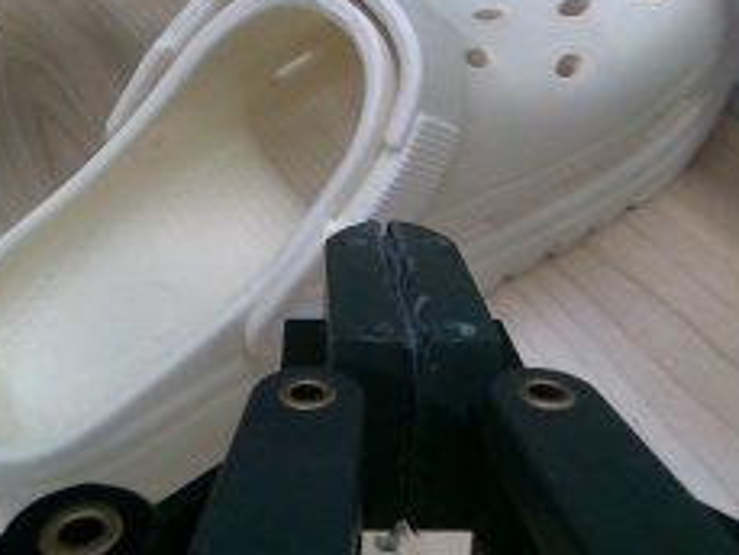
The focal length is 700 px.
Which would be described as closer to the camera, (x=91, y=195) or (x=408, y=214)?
(x=408, y=214)

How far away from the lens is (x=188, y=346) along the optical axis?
0.537ft

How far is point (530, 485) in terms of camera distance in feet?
0.214

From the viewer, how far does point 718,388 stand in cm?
19.9

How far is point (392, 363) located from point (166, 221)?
14.6 cm

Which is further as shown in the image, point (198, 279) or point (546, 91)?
point (198, 279)

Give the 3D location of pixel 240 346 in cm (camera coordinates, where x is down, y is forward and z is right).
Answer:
(1.7, 16.8, -3.1)

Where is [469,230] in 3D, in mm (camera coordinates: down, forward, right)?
(-13, 189, 26)

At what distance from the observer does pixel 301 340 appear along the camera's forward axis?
94 mm

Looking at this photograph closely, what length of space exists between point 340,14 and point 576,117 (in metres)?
0.067

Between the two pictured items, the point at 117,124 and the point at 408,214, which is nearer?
the point at 408,214

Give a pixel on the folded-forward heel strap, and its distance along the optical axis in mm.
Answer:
(379, 66), 143 mm

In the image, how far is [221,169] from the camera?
0.697 feet

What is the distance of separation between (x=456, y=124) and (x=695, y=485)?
115 mm

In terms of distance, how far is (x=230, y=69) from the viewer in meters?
0.188

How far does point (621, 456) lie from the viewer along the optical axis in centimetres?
6.6

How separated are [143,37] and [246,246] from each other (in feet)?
0.515

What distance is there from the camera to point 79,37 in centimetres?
31.4
